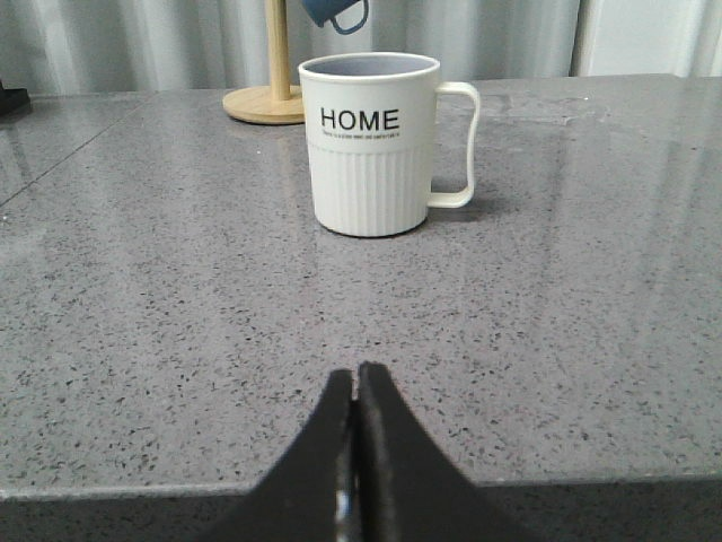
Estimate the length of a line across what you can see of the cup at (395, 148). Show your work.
Physical span ≈ 11.7 cm
Edges: (385, 52), (405, 232)
Span in the image = √((405 − 385)² + (232 − 52)²) = 181 px
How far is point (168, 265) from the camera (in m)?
0.319
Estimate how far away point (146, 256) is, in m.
0.329
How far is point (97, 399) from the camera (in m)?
0.225
